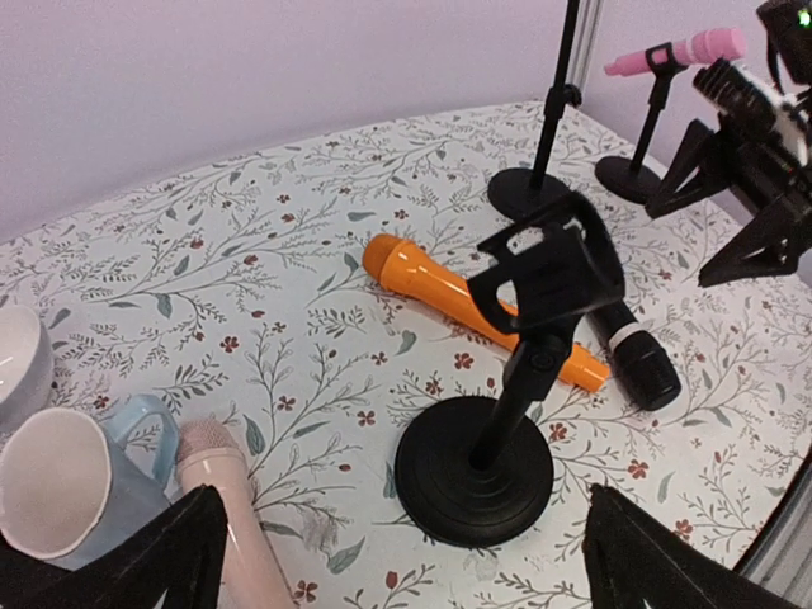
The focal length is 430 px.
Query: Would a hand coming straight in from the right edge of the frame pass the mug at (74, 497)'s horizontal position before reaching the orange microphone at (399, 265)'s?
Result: No
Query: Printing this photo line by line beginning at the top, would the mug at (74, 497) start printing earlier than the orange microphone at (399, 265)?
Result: No
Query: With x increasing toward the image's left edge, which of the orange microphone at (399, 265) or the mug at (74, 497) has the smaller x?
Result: The orange microphone
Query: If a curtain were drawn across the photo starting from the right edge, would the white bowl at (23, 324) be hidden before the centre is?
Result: No
